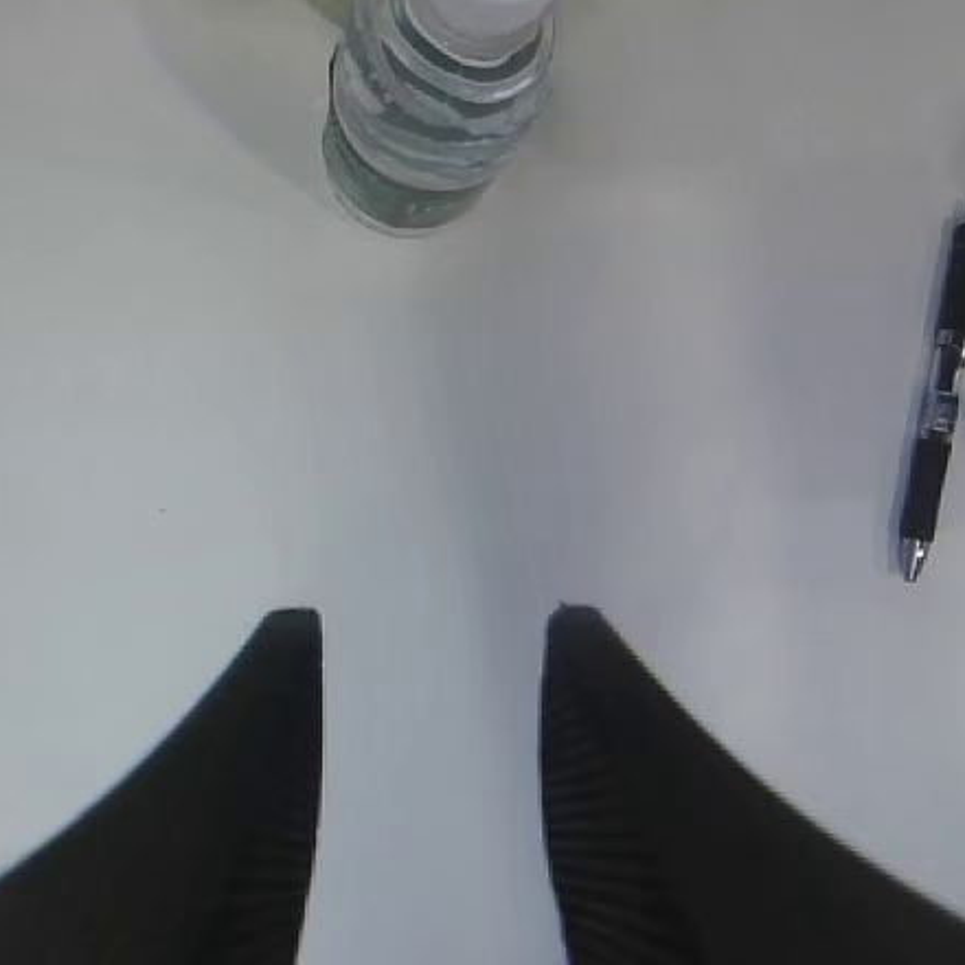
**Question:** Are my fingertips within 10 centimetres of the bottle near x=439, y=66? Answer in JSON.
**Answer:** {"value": false}

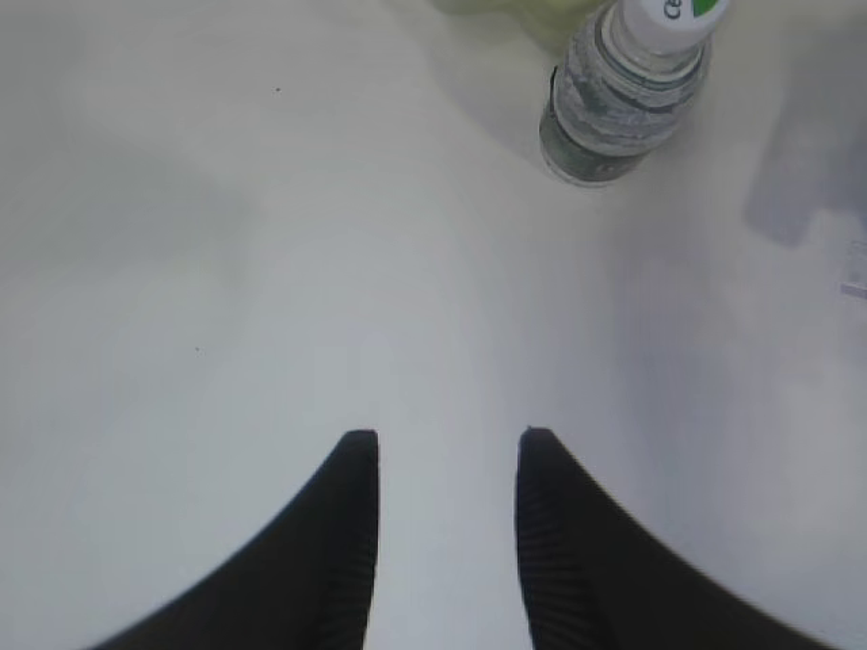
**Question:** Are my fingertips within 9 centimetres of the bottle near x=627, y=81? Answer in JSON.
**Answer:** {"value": false}

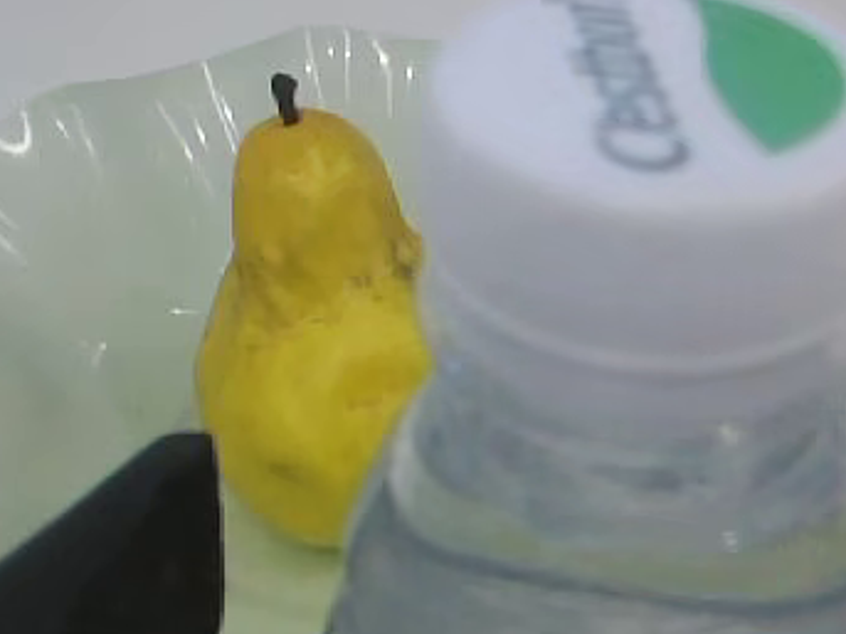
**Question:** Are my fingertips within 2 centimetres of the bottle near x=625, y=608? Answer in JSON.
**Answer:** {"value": false}

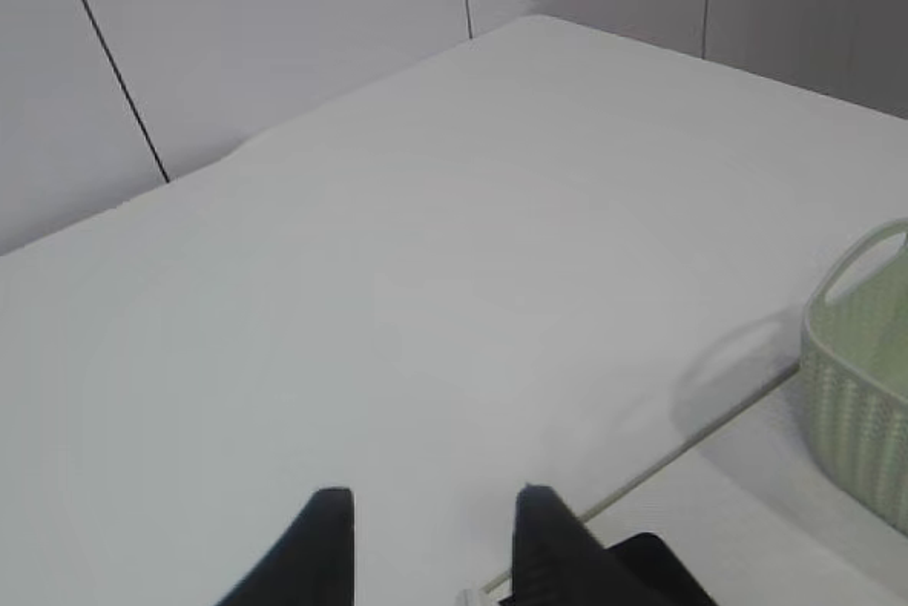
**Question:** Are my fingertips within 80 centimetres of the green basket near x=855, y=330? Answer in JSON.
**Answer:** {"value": true}

